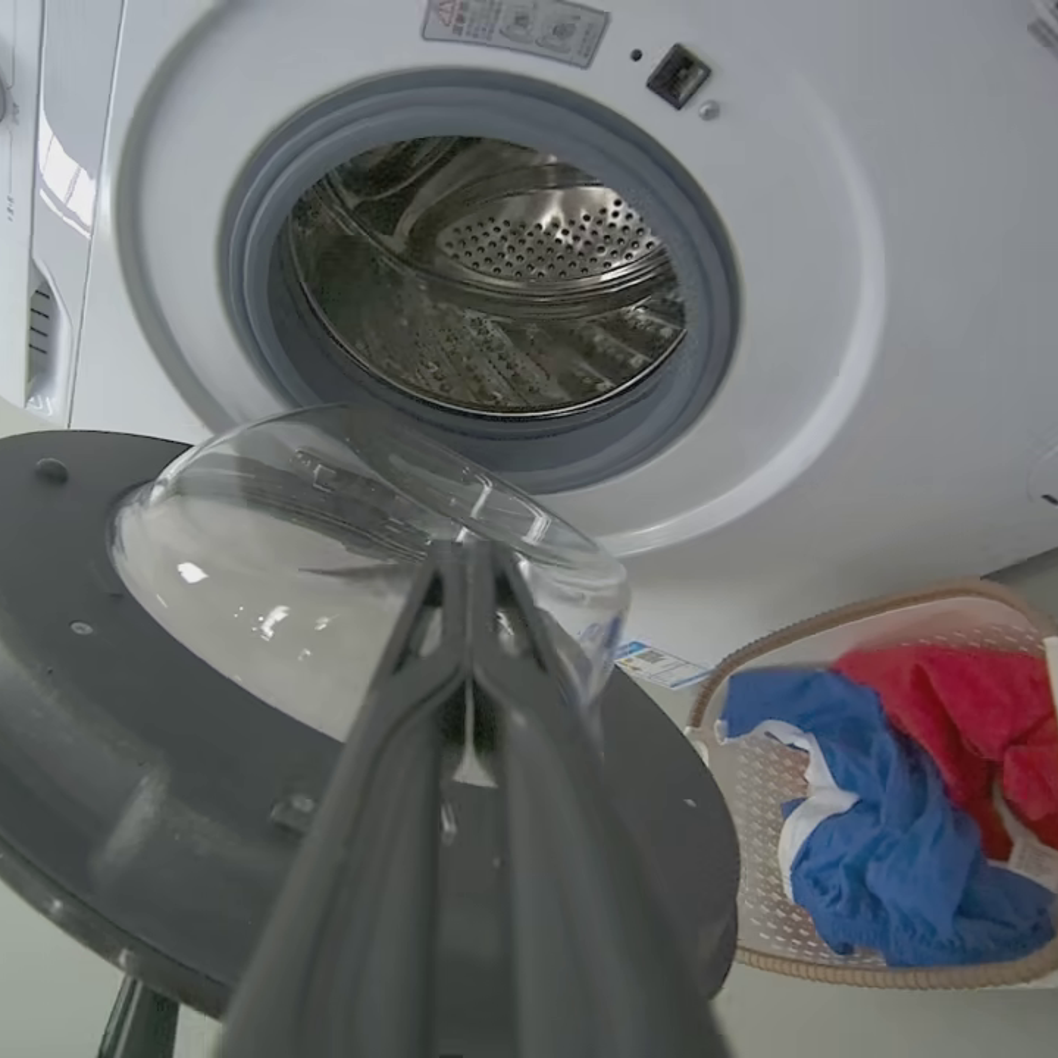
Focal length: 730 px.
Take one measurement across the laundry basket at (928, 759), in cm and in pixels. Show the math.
Actual size ≈ 23.9 cm
Edge pixels: (893, 597), (978, 988)
Size in the image = √((978 - 893)² + (988 - 597)²) = 400 px
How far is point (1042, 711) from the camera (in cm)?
43.1
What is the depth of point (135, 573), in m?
0.300
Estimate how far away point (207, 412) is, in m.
0.584
